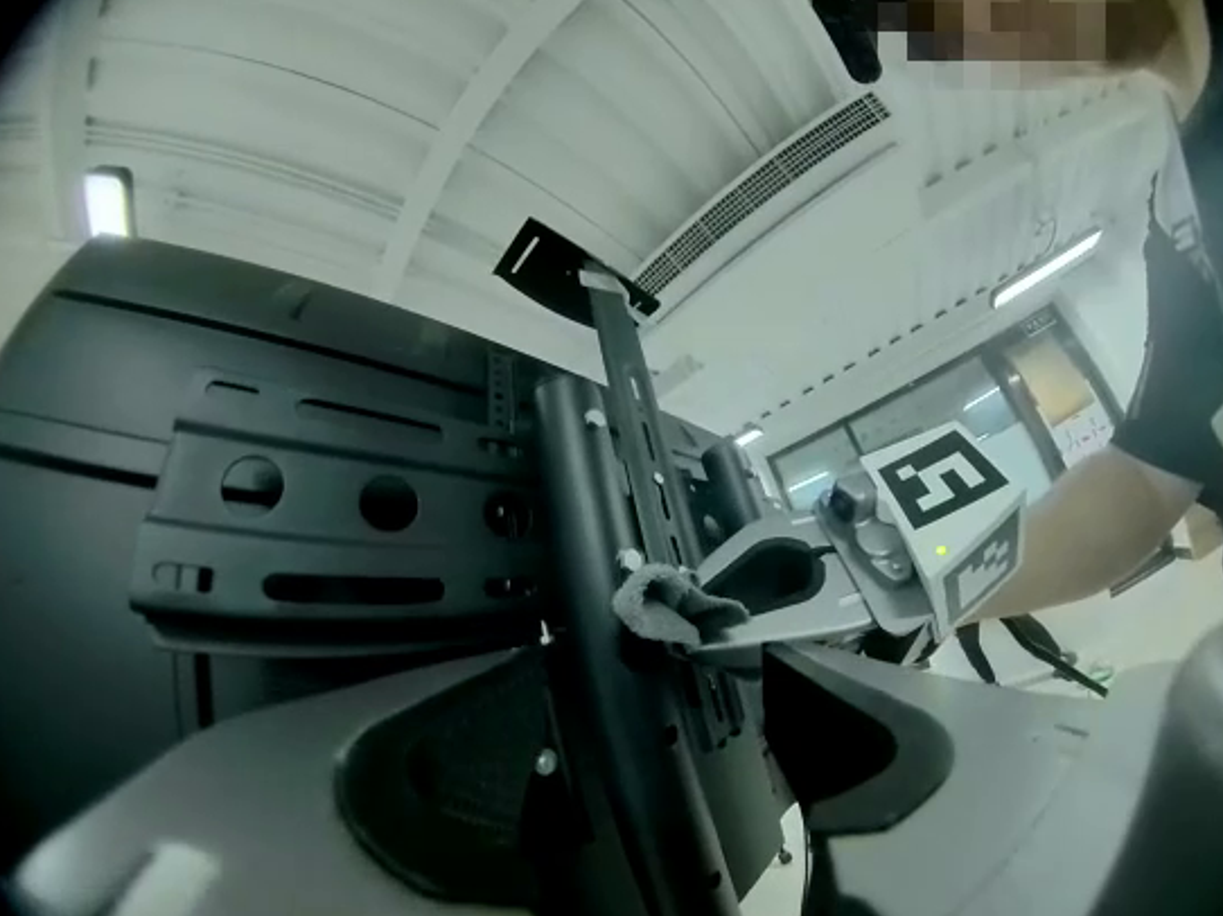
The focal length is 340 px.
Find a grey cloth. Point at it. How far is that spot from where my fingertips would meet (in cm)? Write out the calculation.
Where the fingertips would meet: pixel (676, 641), depth ~ 11.0 cm
Grey cloth: pixel (660, 601), depth ~ 16.2 cm
Forward = object depth - fingertip depth = 16.2 - 11.0 = 5.2 cm
Right of the fingertips ~ -0.5 cm
Down from the fingertips ~ 0.4 cm
Total distance = sqrt(forward**2 + right**2 + down**2) = sqrt(5.2**2 + (-0.5)**2 + 0.4**2) = 5.2 cm
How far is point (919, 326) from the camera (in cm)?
259.2
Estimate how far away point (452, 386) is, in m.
0.300
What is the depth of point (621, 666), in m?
0.157
